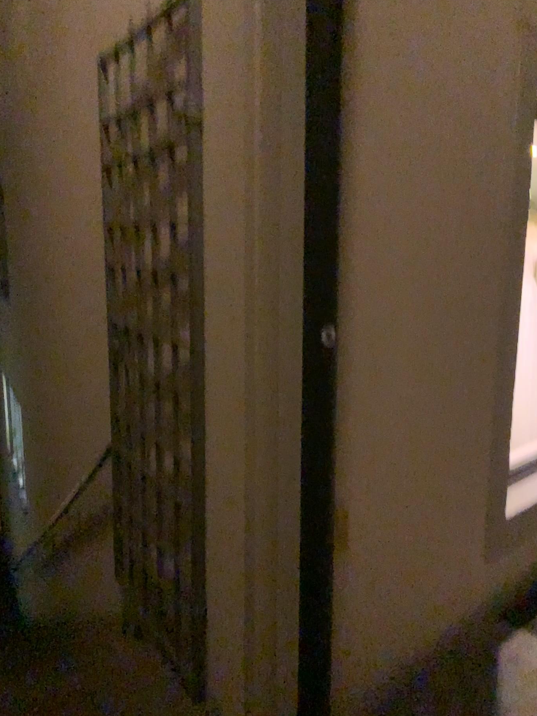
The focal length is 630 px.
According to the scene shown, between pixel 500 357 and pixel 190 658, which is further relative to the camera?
pixel 500 357

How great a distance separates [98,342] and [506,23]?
286cm

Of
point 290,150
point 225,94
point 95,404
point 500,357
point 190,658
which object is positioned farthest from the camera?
point 95,404

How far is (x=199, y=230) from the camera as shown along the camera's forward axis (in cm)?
173

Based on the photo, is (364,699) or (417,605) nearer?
(364,699)

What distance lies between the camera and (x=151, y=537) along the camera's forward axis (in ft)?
7.84

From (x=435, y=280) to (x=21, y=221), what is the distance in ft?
11.0

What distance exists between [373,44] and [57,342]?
3407 mm

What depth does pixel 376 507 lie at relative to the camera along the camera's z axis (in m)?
1.97

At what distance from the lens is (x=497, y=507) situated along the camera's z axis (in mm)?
2598

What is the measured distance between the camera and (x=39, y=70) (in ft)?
13.5

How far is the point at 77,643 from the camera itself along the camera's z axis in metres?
2.23

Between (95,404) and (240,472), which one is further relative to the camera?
(95,404)

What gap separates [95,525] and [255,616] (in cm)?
220

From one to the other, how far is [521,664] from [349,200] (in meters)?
1.68

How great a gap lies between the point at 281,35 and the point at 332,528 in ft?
3.94

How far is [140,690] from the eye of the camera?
6.54 feet

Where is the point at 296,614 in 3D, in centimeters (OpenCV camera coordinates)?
(7, 67, 165)

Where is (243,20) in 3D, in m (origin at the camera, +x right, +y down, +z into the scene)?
(-0.06, -0.79, 1.45)

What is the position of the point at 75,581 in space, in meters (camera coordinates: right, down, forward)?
(-1.20, 1.39, 3.91)

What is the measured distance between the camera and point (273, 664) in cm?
173

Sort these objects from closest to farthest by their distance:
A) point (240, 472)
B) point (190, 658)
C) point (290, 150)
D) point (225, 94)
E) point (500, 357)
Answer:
point (290, 150), point (225, 94), point (240, 472), point (190, 658), point (500, 357)

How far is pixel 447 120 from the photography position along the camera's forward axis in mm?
1930
